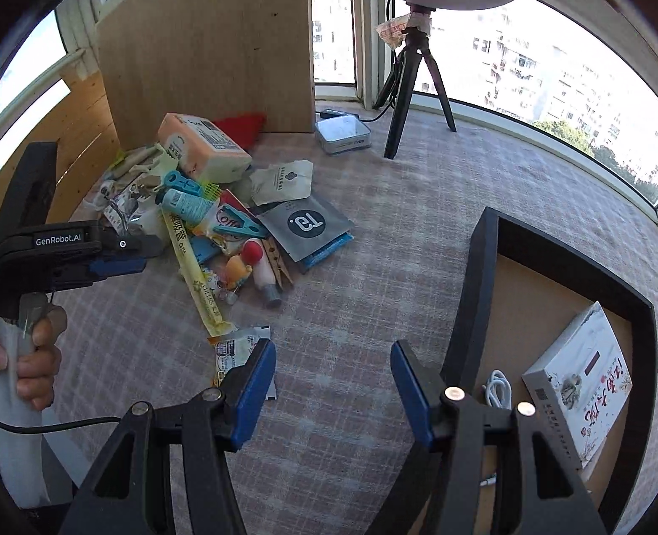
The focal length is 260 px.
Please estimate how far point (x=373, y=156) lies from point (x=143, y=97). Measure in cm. roughly 50.5 cm
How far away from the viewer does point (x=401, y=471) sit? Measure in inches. roughly 5.7 in
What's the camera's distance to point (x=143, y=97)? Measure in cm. roughly 35.4 cm
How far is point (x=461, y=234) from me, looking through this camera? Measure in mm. roughly 252 mm
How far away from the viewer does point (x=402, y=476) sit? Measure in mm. roughly 138 mm
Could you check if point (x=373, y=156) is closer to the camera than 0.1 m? nope
